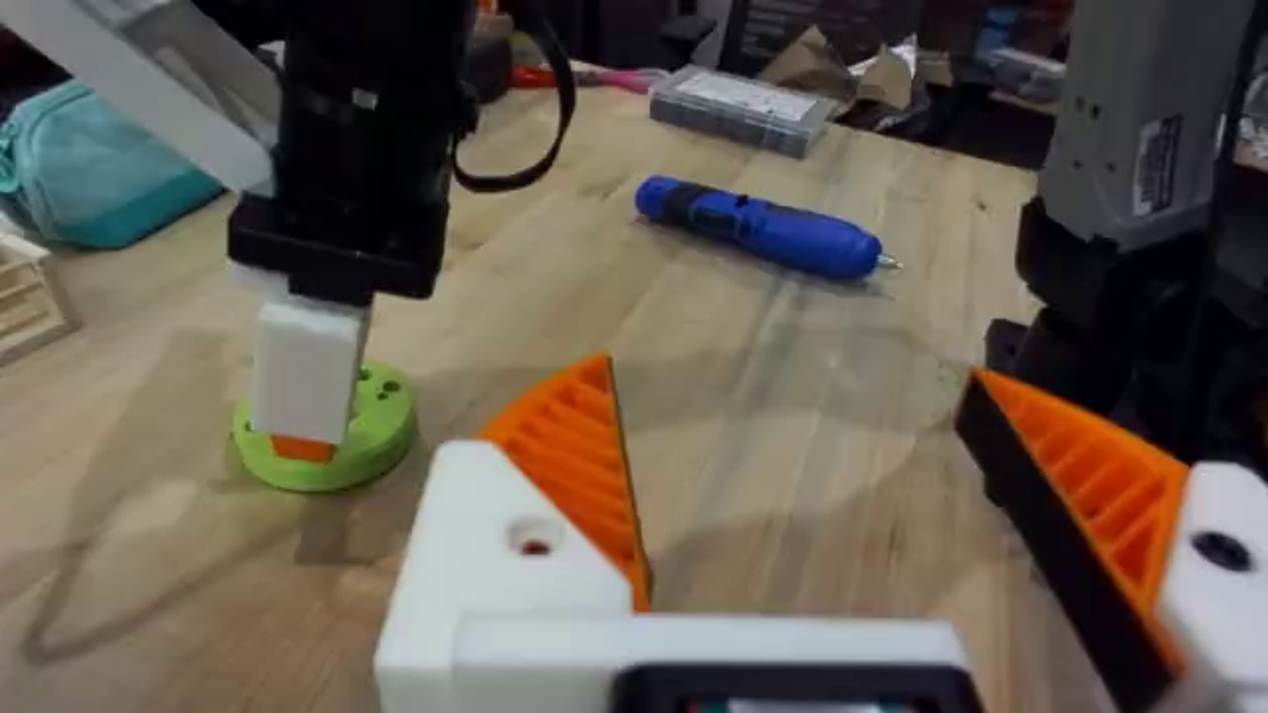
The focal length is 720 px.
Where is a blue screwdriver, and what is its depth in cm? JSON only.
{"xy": [759, 224], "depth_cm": 57.0}
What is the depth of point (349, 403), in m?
0.27
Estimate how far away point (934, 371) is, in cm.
49.6
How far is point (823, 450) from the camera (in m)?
0.42
